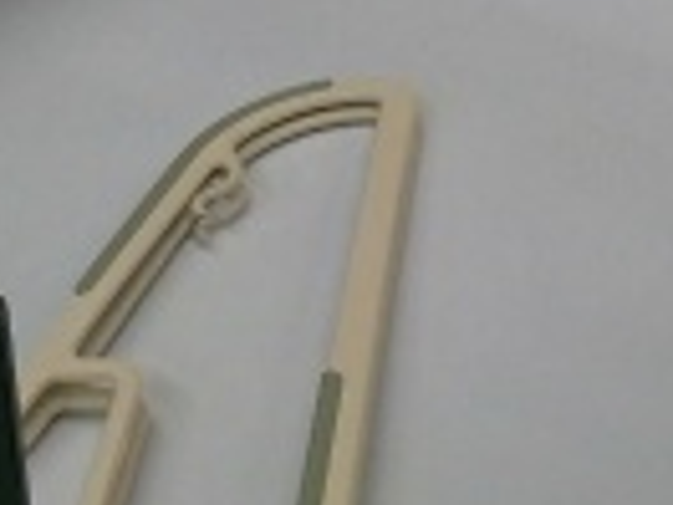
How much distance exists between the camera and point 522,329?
11.58 inches

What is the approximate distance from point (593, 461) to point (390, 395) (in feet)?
0.18

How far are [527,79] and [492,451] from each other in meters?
0.16

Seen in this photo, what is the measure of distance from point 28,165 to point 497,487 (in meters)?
0.20

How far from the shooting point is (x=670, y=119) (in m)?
0.35

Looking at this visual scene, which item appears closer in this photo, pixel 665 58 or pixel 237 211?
pixel 237 211

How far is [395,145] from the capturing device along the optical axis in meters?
0.35

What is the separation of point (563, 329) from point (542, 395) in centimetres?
2.4

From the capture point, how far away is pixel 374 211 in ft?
1.08

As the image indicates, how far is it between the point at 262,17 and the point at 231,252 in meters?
0.13

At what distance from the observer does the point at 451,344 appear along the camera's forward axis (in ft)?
0.96

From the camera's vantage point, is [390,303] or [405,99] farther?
[405,99]

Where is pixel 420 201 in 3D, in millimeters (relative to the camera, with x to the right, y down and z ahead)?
(26, -15, 338)

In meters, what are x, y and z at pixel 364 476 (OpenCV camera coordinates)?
(0.007, 0.054, 0.266)

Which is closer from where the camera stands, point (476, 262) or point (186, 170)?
point (476, 262)

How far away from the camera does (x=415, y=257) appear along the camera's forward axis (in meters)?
0.32

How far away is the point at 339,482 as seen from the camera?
260 millimetres

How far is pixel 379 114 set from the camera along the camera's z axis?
363 millimetres

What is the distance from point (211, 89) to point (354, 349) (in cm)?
14.4

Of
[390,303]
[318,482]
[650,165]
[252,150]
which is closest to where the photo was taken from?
[318,482]

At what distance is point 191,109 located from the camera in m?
0.39

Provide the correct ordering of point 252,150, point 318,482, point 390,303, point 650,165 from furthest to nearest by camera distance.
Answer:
1. point 252,150
2. point 650,165
3. point 390,303
4. point 318,482

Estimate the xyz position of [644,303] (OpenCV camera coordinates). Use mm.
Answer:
(84, 14, 296)
